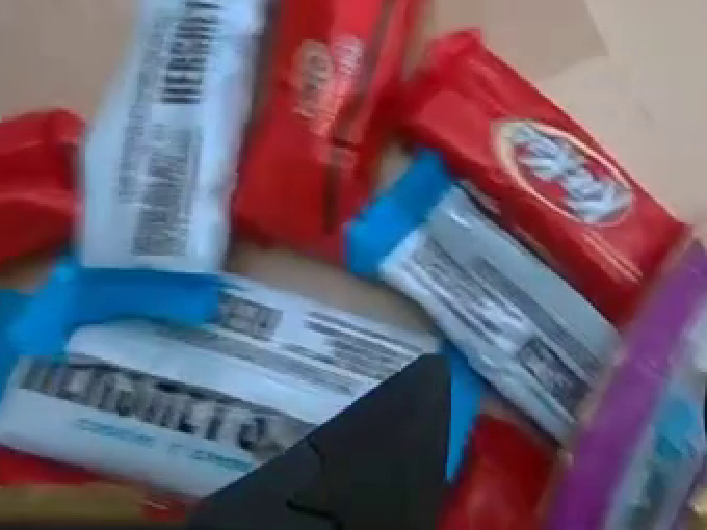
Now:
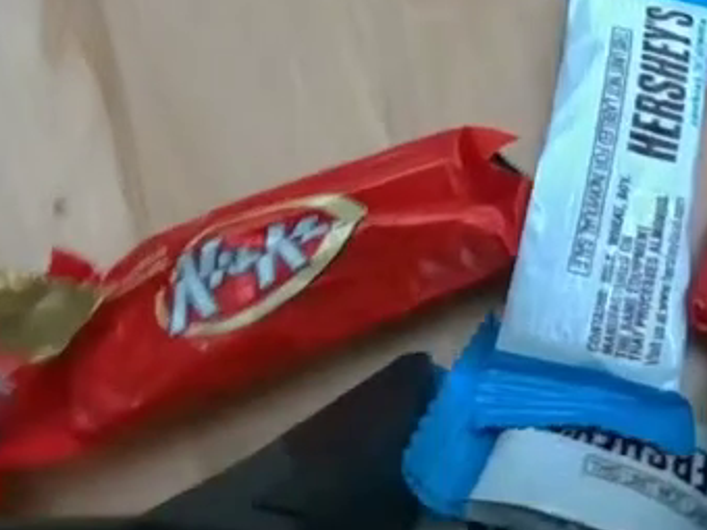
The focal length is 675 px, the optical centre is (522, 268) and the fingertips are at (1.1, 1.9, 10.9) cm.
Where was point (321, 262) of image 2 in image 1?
out of view
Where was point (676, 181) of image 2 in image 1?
[200, 118]
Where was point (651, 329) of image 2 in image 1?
[179, 230]
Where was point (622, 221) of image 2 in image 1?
[157, 156]
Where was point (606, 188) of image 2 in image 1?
[142, 134]
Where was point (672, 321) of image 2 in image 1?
[196, 222]
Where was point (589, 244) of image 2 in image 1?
[131, 178]
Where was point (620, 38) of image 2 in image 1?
[160, 20]
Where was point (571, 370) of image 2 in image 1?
[126, 268]
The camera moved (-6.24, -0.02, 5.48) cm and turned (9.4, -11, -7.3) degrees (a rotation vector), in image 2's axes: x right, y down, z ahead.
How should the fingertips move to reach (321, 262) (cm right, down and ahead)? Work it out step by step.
In image 1: out of view, so can't triangulate
Depth ≈ 10.1 cm
Right of the camera = (x − centre x) × depth ÷ focal length = (321 − 522) × 10.1 ÷ 675 = -3.0 cm
Down from the camera = (y − centre y) × depth ÷ focal length = (262 − 268) × 10.1 ÷ 675 = -0.1 cm
From the fingertips = (right, down, depth) − fingertips = (-3.0, -0.1, 10.1) − (1.1, 1.9, 10.9) = (-4.1, -2.0, -0.8) cm
Would the fingertips close on that exact spot? no
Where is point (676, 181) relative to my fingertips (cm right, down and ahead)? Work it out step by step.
In image 1: (200, 118)
Lens distortion: small
Corrected for the turn = (200, 118) rotated by (-9.4, 11, 7.3) degrees = (366, 209)
Disparity in x = 366 − 676 = -310 px
Pixels from centre = 366 − 522 = -156 px
Depth = (focal length × move right − pixels from centre × move ahead) ÷ disparity = (675 × (-6.24) − (-156) × 5.48) ÷ (-310) = (-4212 − (-854.88)) ÷ (-310) = -3357.12 ÷ (-310) = 10.8 cm
Right of the camera = (x − centre x) × depth ÷ focal length = (676 − 522) × 10.8 ÷ 675 = 2.5 cm
Down from the camera = (y − centre y) × depth ÷ focal length = (181 − 268) × 10.8 ÷ 675 = -1.4 cm
From the fingertips = (right, down, depth) − fingertips = (2.5, -1.4, 10.8) − (1.1, 1.9, 10.9) = (1.4, -3.3, -0.1) cm
Would the fingertips close on that exact spot? no
